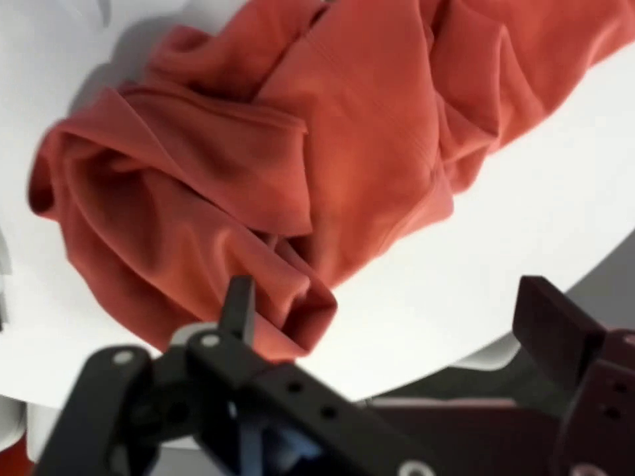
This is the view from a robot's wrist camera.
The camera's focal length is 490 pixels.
Q1. Estimate the distance between the camera and the garment at (268, 158). Round it.
A1. 31 centimeters

Q2. From where the camera sits, does the spot at (129, 391) lie nearer than the spot at (419, 76)? Write 1 for yes and 0 for no.
A2. 1

Q3. How far back from the spot at (425, 235) is the spot at (319, 367) along the optical axis? Round it.
A3. 9 centimeters

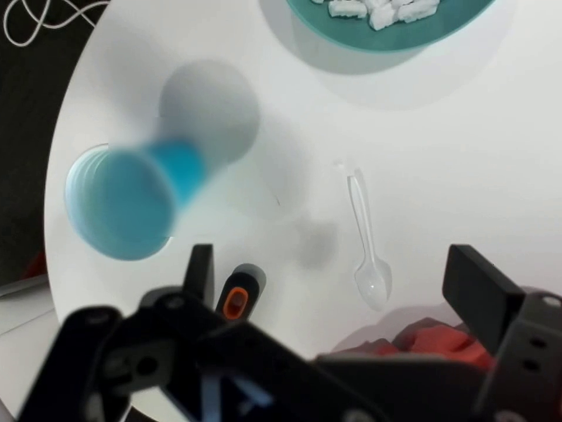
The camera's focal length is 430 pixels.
Q4. Estimate the distance between the camera and the spot at (249, 113). Round it.
A4. 40 centimeters

Q5. From where the camera sits, does the teal bowl at (384, 42) lie nearer than the spot at (16, 138)? Write 1 for yes and 0 for no.
A5. 1

Q6. How far back from the blue cup at (126, 204) is the spot at (5, 375) along the optical axis? Round it.
A6. 58 centimeters

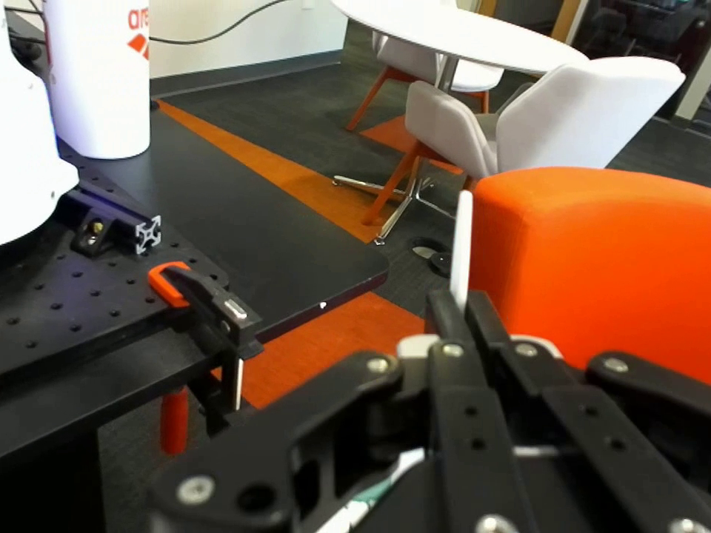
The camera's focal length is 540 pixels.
Q7. Estimate the distance between the camera and the spot at (315, 146). Round it.
A7. 261 centimeters

Q8. From where the camera sits, does the spot at (679, 167) lie nearer than the spot at (488, 499)? Write 1 for yes and 0 for no.
A8. 0

Q9. How far back from the spot at (271, 49) is the spot at (617, 32) along the optical axis? Round it.
A9. 139 centimeters

